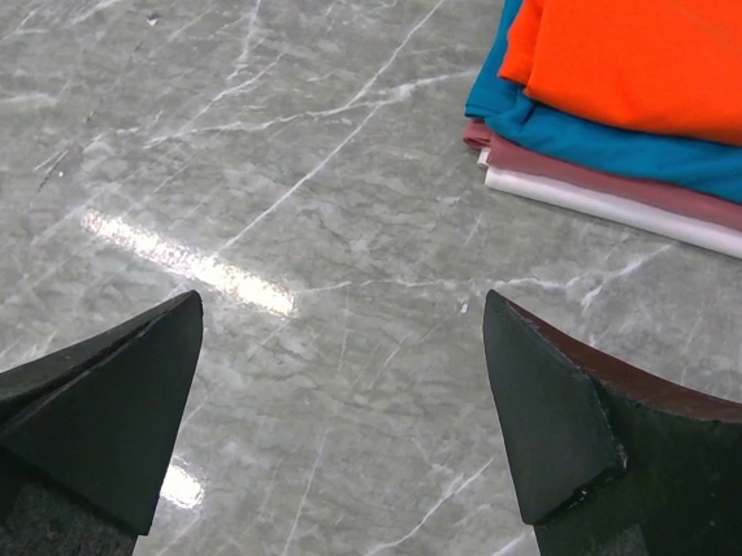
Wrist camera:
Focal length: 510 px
For alignment with the cloth at (714, 169), is a rightward move of the end effector required? Write 1 for yes and 0 for no.
=> 1
In the approach direction, what's the distance between the fingertips and the cloth at (714, 169)?
=> Approx. 0.160 m.
